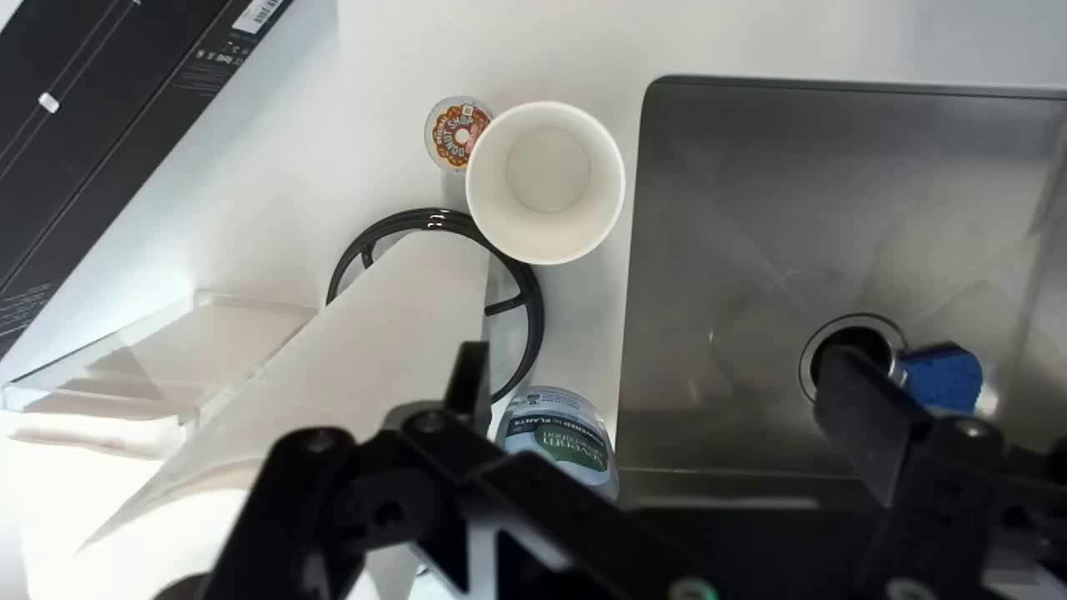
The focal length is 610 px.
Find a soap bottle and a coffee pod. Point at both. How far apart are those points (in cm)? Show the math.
Soap bottle: pixel (559, 442), depth ≈ 40.6 cm
Coffee pod: pixel (456, 133), depth ≈ 40.1 cm
Gap in the image plane ≈ 21.5 cm
Depth gap = 40.6 - 40.1 = 0.5 cm
Distance = sqrt(gap in the image plane^2 + depth gap^2) = sqrt(21.5^2 + 0.5^2) = 21.5 cm
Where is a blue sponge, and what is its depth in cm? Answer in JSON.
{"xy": [942, 377], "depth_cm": 68.3}
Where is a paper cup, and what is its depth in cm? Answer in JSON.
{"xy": [546, 184], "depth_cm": 44.8}
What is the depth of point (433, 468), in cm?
10.4
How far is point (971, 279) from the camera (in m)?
0.651
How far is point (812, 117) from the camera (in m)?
0.598
